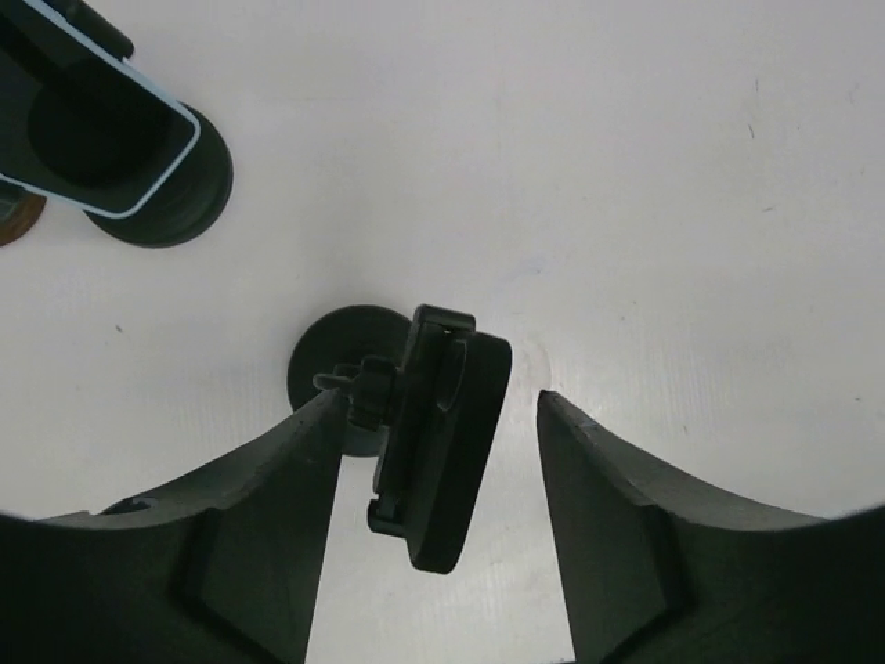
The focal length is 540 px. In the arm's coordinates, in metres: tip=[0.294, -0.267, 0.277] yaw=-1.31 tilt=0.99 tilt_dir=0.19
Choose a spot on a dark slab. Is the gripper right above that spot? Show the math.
Dark slab: pixel (450, 457)
Spot straight below the gripper: (432, 401)
Error right in the picture ≈ 0.004 m
Error up in the picture ≈ -0.016 m
Picture right, in the arm's axes = (cos(yaw), sin(yaw)) = (cos(-1.31), sin(-1.31)) = (0.258, -0.966)
Picture up, in the arm's axes = (-sin(yaw), cos(yaw)) = (0.966, 0.258)
Move = error right × picture right + error up × picture up = 0.004 × (0.258, -0.966) + (-0.016) × (0.966, 0.258) = (-0.014, -0.008) m
Target = tip + move = (0.294, -0.267) + (-0.014, -0.008) = (0.280, -0.275) m
Distance to move = √((-0.014)² + (-0.008)²) = 0.016 m
Lined up (within 0.02 m)? 0.016 < 0.02, so yes
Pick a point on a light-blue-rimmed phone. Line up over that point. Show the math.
Light-blue-rimmed phone: pixel (104, 139)
Spot straight below the gripper: (432, 401)
Error right in the picture ≈ -0.154 m
Error up in the picture ≈ 0.127 m
Picture right, in the arm's axes = (cos(yaw), sin(yaw)) = (cos(-1.31), sin(-1.31)) = (0.258, -0.966)
Picture up, in the arm's axes = (-sin(yaw), cos(yaw)) = (0.966, 0.258)
Move = error right × picture right + error up × picture up = -0.154 × (0.258, -0.966) + 0.127 × (0.966, 0.258) = (0.083, 0.182) m
Target = tip + move = (0.294, -0.267) + (0.083, 0.182) = (0.377, -0.085) m
Distance to move = √(0.083² + 0.182²) = 0.200 m
Lined up before moving (within 0.02 m)? 0.200 ≥ 0.02, so no
